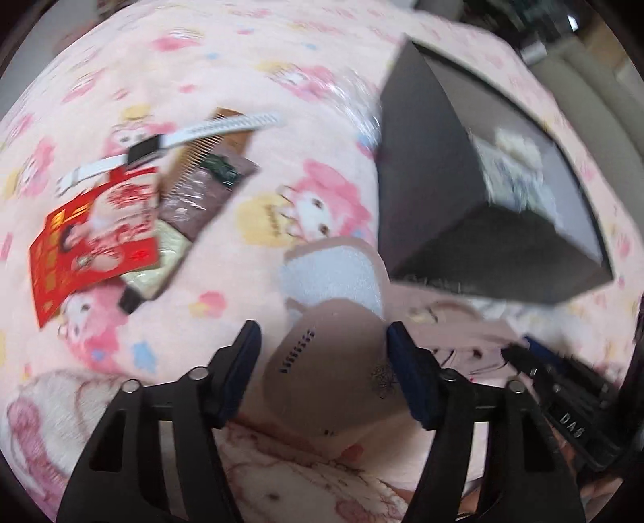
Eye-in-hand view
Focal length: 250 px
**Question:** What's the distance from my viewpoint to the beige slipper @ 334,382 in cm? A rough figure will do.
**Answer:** 11

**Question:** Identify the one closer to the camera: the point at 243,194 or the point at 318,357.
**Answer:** point at 318,357

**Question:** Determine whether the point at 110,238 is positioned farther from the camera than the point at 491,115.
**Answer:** no

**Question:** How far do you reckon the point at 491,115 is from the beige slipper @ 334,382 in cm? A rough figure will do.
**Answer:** 37

